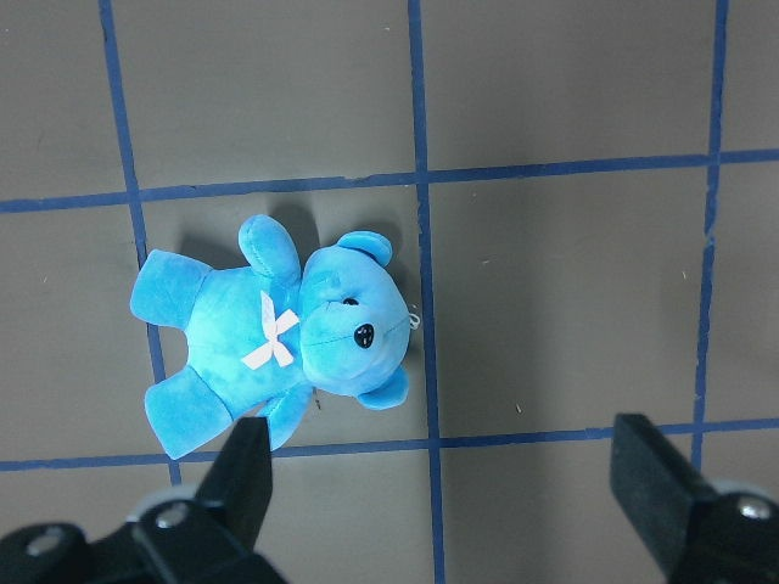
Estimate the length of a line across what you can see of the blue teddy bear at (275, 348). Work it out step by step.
Real span ≈ 17.0 cm
Edge pixels: (255, 215), (289, 437)
Span in pixels = √((289 - 255)² + (437 - 215)²) = 225 px
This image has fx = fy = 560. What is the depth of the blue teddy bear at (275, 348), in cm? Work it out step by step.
Depth = focal length × real span / span in pixels = 560 × 17.0 / 225 = 42.3 cm
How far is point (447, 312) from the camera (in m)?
0.478
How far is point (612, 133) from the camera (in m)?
0.459
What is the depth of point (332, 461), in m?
0.496
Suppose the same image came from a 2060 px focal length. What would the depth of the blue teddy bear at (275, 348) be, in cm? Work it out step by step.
Depth = focal length × real span / span in pixels = 2060 × 17.0 / 225 = 155.6 cm
